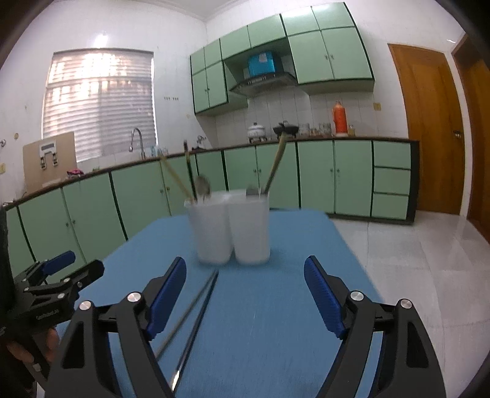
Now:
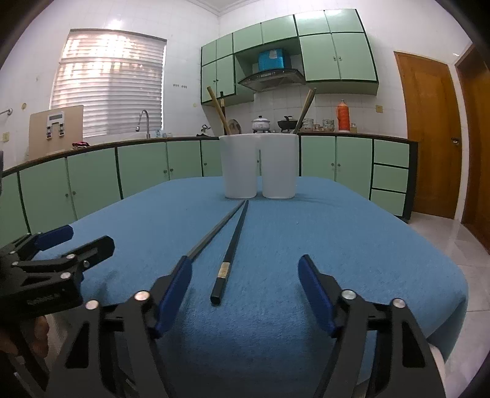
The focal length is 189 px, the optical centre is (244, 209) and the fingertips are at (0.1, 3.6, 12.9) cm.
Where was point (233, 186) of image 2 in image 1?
[206, 251]
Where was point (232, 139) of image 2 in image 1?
[197, 209]
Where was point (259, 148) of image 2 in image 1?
[227, 214]
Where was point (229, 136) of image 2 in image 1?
[193, 207]
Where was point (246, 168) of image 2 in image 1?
[214, 233]
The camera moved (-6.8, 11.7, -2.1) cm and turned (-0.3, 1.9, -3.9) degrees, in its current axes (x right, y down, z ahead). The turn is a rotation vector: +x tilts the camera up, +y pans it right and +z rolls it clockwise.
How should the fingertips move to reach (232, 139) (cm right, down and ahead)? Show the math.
Match in image 1: (197, 209)
Lens distortion: small
With the camera's turn undone = (197, 209) rotated by (0.3, -1.9, 3.9) degrees = (190, 205)
Shift in y = 205 - 139 = 66 px
Pixels from centre = 205 - 209 = -4 px
Depth = (focal length * move down - pixels from centre * move ahead) / shift = (189 * 11.7 - (-4) * (-2.1)) / 66 = (2211.3 - 8.4) / 66 = 2202.9 / 66 = 33.4 cm
Right of the camera ~ -2.2 cm
Down from the camera ~ -12.8 cm
From the fingertips = (right, down, depth) - fingertips = (-2.2, -12.8, 33.4) - (0.1, 3.6, 12.9) = (-2.3, -16.4, 20.5) cm
Would closing now pinch that exact spot? no
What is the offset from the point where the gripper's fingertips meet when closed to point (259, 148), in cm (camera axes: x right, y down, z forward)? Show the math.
Match in image 1: (227, 214)
Lens distortion: small
With the camera's turn undone = (227, 214) rotated by (0.3, -1.9, 3.9) degrees = (220, 212)
Shift in y = 212 - 148 = 64 px
Pixels from centre = 212 - 209 = 3 px
Depth = (focal length * move down - pixels from centre * move ahead) / shift = (189 * 11.7 - 3 * (-2.1)) / 64 = (2211.3 - (-6.3)) / 64 = 2217.6 / 64 = 34.6 cm
Right of the camera ~ 2.8 cm
Down from the camera ~ -11.7 cm
From the fingertips = (right, down, depth) - fingertips = (2.8, -11.7, 34.6) - (0.1, 3.6, 12.9) = (2.7, -15.3, 21.7) cm
Would closing now pinch that exact spot? no
